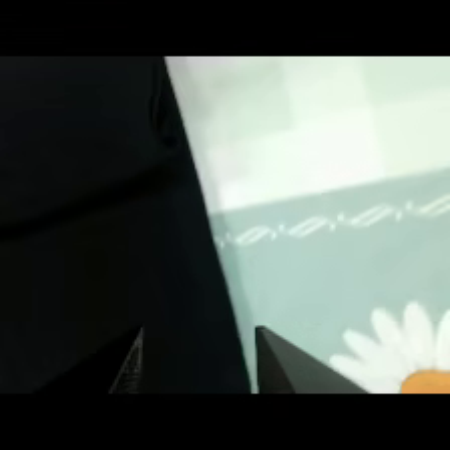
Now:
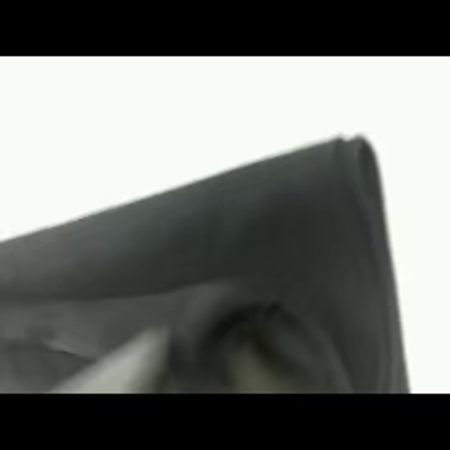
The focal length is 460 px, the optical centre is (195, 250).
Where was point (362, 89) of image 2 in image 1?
out of view
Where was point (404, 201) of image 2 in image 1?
out of view
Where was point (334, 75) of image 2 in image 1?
out of view
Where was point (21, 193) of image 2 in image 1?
out of view
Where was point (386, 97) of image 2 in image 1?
out of view
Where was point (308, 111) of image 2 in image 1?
out of view
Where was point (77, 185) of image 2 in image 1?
out of view
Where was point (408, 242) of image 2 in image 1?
out of view
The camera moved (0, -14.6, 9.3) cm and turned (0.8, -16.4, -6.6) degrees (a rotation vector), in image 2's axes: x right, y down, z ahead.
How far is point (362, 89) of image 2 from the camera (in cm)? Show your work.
In image 1: out of view, so can't triangulate
Depth ≈ 17.4 cm
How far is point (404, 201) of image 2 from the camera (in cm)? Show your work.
In image 1: out of view, so can't triangulate
Depth ≈ 17.4 cm
